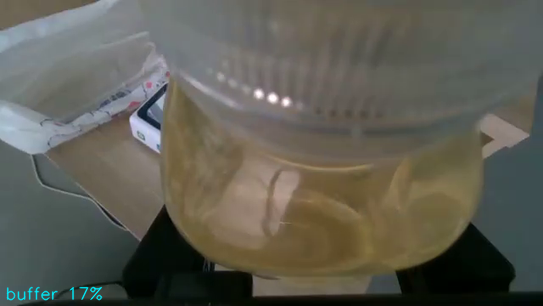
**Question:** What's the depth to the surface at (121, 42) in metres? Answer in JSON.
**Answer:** {"answer_m": 0.571}

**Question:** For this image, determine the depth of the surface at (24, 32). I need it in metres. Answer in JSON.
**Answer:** {"answer_m": 0.450}

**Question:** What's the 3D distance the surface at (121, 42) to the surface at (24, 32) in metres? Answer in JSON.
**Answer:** {"answer_m": 0.156}

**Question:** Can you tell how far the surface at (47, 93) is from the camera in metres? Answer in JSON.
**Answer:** {"answer_m": 0.512}

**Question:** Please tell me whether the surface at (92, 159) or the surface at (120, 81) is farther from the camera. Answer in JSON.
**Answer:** {"answer": "surface at (120, 81)"}

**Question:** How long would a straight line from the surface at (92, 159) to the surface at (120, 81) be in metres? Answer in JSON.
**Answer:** {"answer_m": 0.194}

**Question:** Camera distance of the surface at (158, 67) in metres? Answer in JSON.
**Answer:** {"answer_m": 0.621}

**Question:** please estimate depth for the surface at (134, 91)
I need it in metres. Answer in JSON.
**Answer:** {"answer_m": 0.605}

